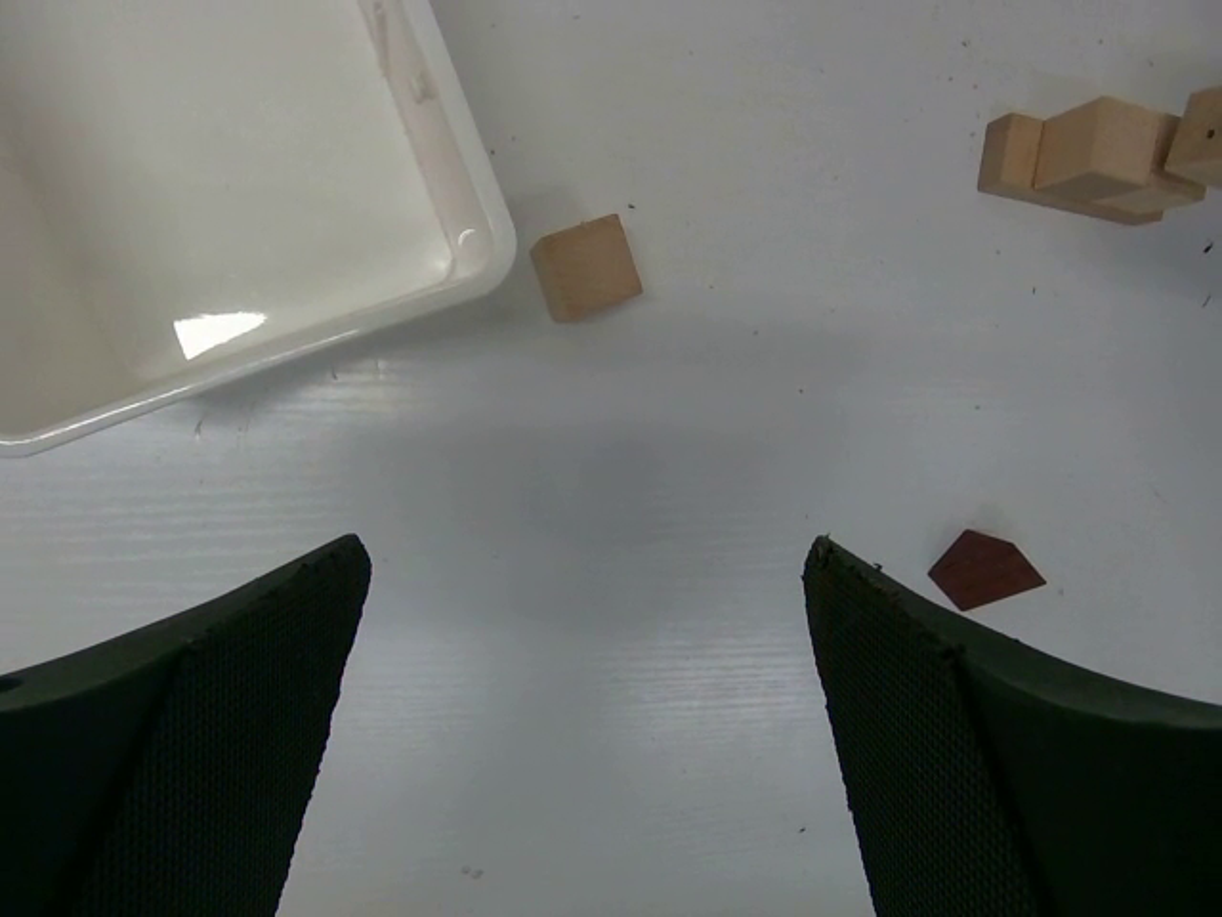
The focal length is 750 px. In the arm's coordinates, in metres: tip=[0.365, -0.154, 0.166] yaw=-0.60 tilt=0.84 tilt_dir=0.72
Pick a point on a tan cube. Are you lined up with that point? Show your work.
Tan cube: at (583, 262)
Where the gripper would land if it went straight down: (496, 477)
Offset right in the picture ≈ 0.027 m
Offset up in the picture ≈ 0.079 m
Picture right, in the arm's axes = (cos(yaw), sin(yaw)) = (cos(-0.60), sin(-0.60)) = (0.825, -0.565)
Picture up, in the arm's axes = (-sin(yaw), cos(yaw)) = (0.565, 0.825)
Move = offset right * picture right + offset up * picture up = 0.027 * (0.825, -0.565) + 0.079 * (0.565, 0.825) = (0.067, 0.050) m
Target = tip + move = (0.365, -0.154) + (0.067, 0.050) = (0.432, -0.104) m
Distance to move = sqrt(0.067^2 + 0.050^2) = 0.084 m
Lined up (within 0.02 m)? 0.084 >= 0.02, so no
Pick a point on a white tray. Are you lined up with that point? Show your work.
White tray: at (249, 182)
Where the gripper would land if it went straight down: (496, 477)
Offset right in the picture ≈ -0.087 m
Offset up in the picture ≈ 0.106 m
Picture right, in the arm's axes = (cos(yaw), sin(yaw)) = (cos(-0.60), sin(-0.60)) = (0.825, -0.565)
Picture up, in the arm's axes = (-sin(yaw), cos(yaw)) = (0.565, 0.825)
Move = offset right * picture right + offset up * picture up = -0.087 * (0.825, -0.565) + 0.106 * (0.565, 0.825) = (-0.012, 0.137) m
Target = tip + move = (0.365, -0.154) + (-0.012, 0.137) = (0.353, -0.017) m
Distance to move = sqrt((-0.012)^2 + 0.137^2) = 0.138 m
Lined up (within 0.02 m)? 0.138 >= 0.02, so no
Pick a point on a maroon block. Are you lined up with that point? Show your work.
Maroon block: at (982, 572)
Where the gripper would land if it went straight down: (496, 477)
Offset right in the picture ≈ 0.217 m
Offset up in the picture ≈ -0.046 m
Picture right, in the arm's axes = (cos(yaw), sin(yaw)) = (cos(-0.60), sin(-0.60)) = (0.825, -0.565)
Picture up, in the arm's axes = (-sin(yaw), cos(yaw)) = (0.565, 0.825)
Move = offset right * picture right + offset up * picture up = 0.217 * (0.825, -0.565) + (-0.046) * (0.565, 0.825) = (0.153, -0.161) m
Target = tip + move = (0.365, -0.154) + (0.153, -0.161) = (0.518, -0.315) m
Distance to move = sqrt(0.153^2 + (-0.161)^2) = 0.222 m
Lined up (within 0.02 m)? 0.222 >= 0.02, so no
